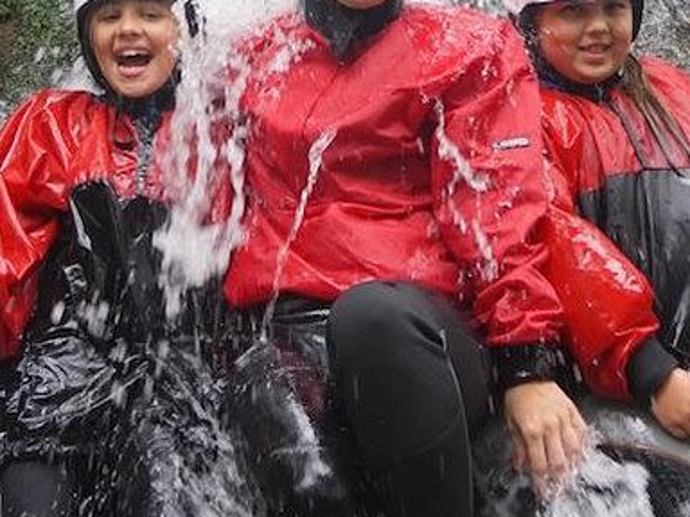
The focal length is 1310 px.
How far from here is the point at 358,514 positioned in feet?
11.0

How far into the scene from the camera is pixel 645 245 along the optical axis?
3.81 m

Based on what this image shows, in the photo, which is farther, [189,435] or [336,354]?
[189,435]

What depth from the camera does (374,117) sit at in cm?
372

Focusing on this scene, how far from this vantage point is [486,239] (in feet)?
11.5

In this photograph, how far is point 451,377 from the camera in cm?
315

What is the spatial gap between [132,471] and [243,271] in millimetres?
638

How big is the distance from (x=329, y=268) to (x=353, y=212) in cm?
18

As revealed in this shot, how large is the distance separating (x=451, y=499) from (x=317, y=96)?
4.22 ft

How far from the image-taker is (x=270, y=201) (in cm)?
377

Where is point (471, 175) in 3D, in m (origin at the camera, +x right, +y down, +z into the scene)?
(0.35, -0.23, 3.61)

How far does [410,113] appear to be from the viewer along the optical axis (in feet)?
12.3

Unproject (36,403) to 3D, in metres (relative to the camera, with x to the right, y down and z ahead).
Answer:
(-0.88, 0.41, 3.74)

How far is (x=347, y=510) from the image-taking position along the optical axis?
330 centimetres

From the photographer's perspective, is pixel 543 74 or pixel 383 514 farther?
pixel 543 74

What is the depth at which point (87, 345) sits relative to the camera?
3.87 meters

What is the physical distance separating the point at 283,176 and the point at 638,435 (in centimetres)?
124

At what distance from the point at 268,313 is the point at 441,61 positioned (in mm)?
882

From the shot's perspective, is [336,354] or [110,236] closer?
[336,354]

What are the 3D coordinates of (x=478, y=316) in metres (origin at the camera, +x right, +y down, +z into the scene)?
(0.36, 0.16, 3.49)

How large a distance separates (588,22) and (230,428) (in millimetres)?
1748
